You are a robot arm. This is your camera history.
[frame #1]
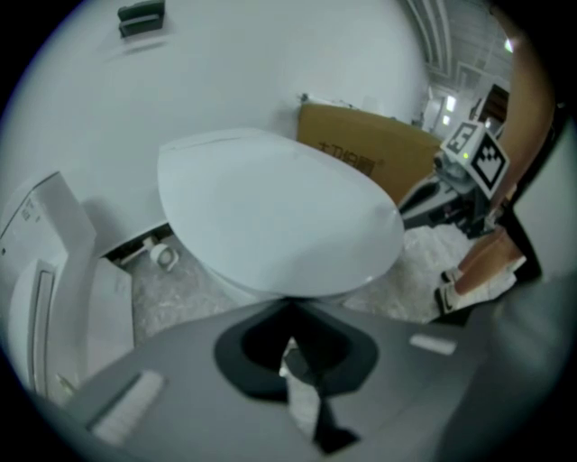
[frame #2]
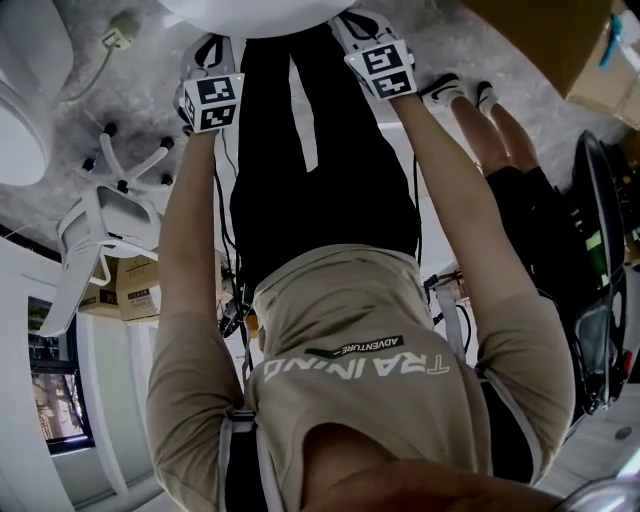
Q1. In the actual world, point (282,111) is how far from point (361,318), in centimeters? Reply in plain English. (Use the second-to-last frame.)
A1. My estimate is 93.0 cm.

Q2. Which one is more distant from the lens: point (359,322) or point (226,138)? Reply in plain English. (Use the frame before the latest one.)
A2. That would be point (226,138).

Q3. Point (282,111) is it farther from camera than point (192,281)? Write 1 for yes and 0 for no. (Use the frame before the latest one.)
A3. 1

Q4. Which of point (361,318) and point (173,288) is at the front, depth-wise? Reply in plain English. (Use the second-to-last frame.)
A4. Point (361,318), it seems.

